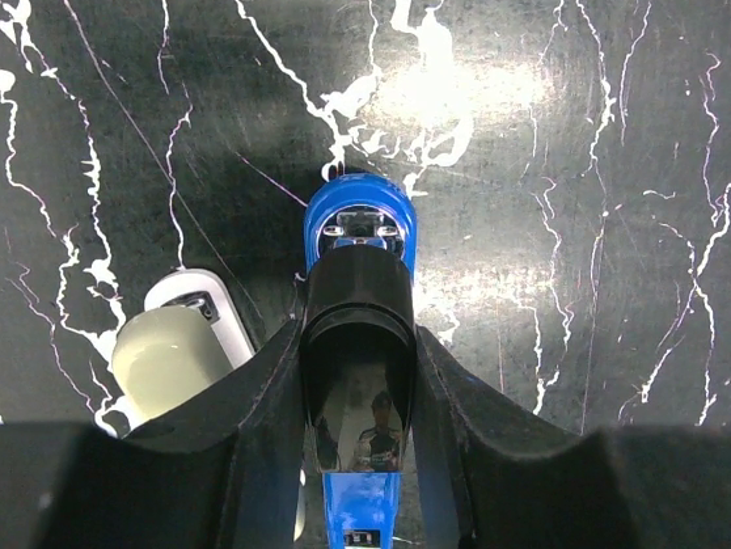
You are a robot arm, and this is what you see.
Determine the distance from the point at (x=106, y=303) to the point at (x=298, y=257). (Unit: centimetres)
7.4 cm

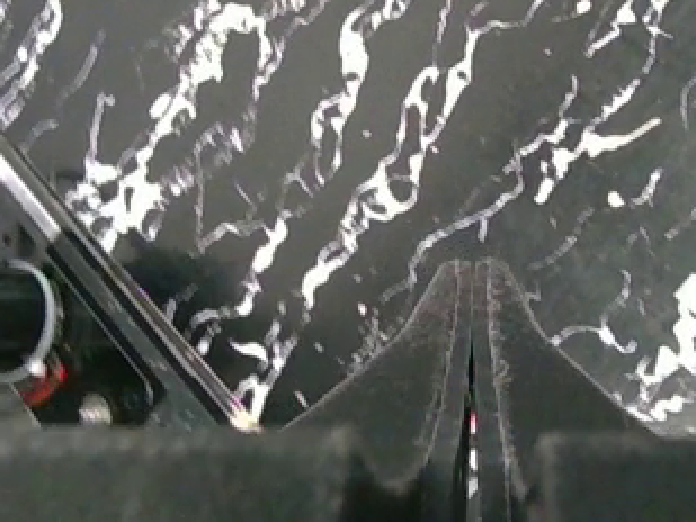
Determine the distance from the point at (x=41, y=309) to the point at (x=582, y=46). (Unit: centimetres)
32.4 cm

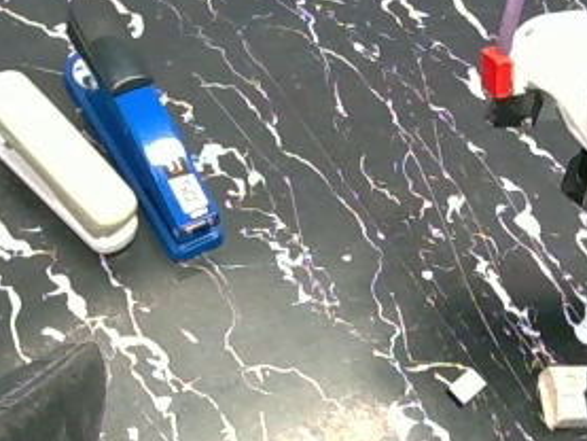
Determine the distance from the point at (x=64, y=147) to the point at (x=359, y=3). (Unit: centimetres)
25.0 cm

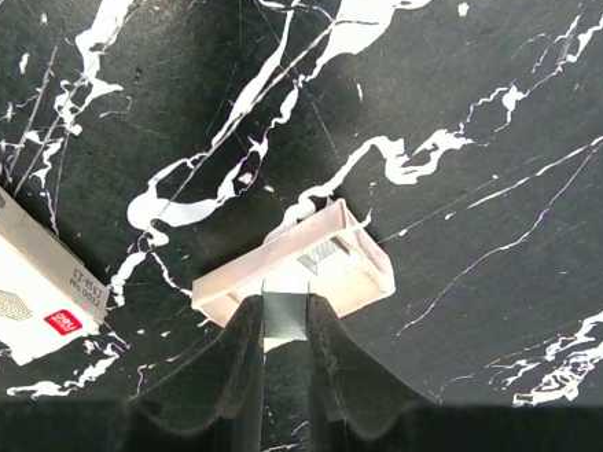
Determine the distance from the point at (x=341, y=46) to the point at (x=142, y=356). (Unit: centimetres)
13.1 cm

